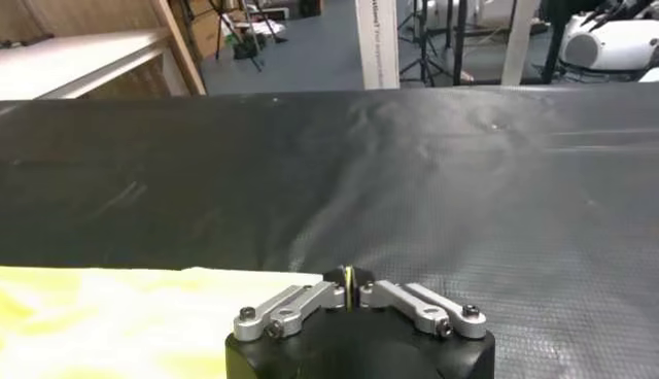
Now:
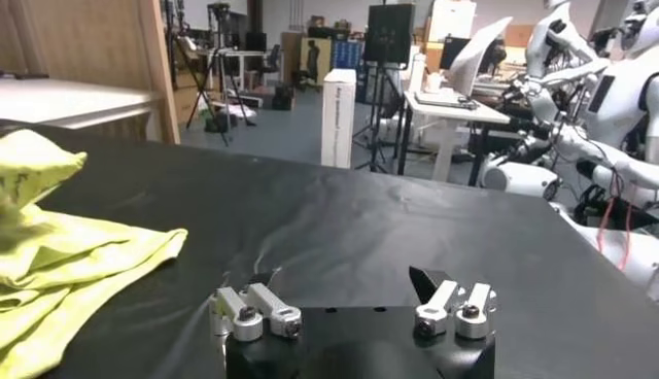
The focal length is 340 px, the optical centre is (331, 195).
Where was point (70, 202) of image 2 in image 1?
[50, 211]
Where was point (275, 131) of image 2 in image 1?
[308, 43]
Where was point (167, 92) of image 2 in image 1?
[171, 26]
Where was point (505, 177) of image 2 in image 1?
[595, 44]
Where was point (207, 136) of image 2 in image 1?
[238, 64]
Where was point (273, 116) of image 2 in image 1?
[303, 26]
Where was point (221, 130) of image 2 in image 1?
[251, 54]
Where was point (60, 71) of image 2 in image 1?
[66, 26]
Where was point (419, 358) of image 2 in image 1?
on the gripper
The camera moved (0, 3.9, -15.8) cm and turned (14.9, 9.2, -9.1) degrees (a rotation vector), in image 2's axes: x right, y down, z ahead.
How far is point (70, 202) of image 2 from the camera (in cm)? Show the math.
Match in image 1: (50, 211)
Lens distortion: small
With the camera's turn undone = (50, 211) rotated by (-14.9, -9.2, 9.1) degrees = (-75, 253)
Disparity in x = -75 − 70 = -145 px
Pixels from centre = -75 − 331 = -406 px
Depth = (focal length × move right − pixels from centre × move ahead) / disparity = (340 × 0 − (-406) × (-15.8)) / (-145) = (0 − 6414.8) / (-145) = -6414.8 / (-145) = 44.2 cm
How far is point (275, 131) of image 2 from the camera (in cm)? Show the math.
Match in image 1: (308, 43)
Lens distortion: small
With the camera's turn undone = (308, 43) rotated by (-14.9, -9.2, 9.1) degrees = (272, 132)
Disparity in x = 272 − 275 = -3 px, too small to triangulate
Depth ≈ 403.1 cm
